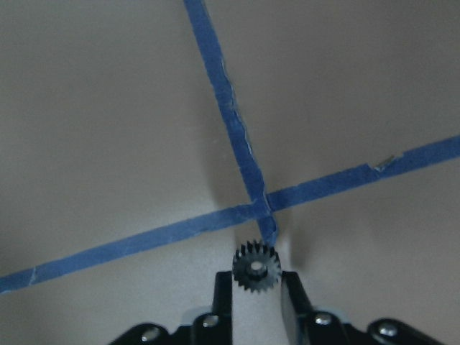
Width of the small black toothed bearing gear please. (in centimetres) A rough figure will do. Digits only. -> 2
